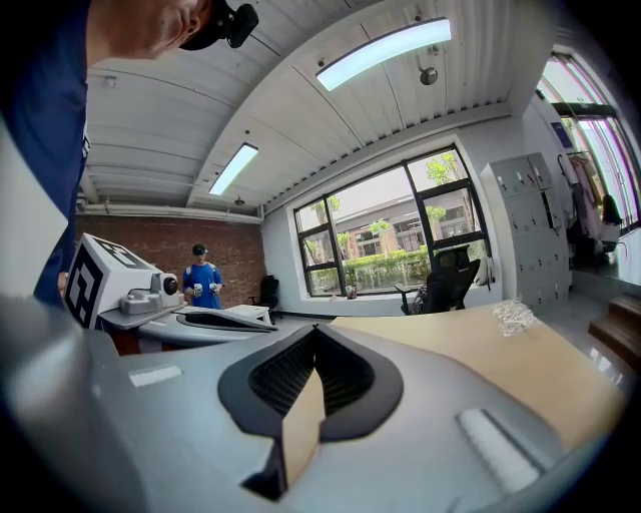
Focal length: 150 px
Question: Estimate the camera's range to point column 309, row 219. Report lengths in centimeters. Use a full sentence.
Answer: From the viewpoint of this photo, point column 309, row 219 is 328.4 cm away.

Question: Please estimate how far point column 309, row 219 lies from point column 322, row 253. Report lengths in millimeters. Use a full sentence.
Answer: The direct distance between point column 309, row 219 and point column 322, row 253 works out to 806 mm.

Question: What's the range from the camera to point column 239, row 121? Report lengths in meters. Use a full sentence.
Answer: In this image, the depth of point column 239, row 121 is roughly 1.244 m.

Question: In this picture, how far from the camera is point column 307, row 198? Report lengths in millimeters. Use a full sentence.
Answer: The distance from the camera to point column 307, row 198 is 3074 mm.

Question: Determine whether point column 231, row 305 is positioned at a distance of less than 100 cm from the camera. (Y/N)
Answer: N

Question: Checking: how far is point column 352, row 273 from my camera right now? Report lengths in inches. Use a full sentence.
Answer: From where the picture was taken, point column 352, row 273 is about 108.8 in away.

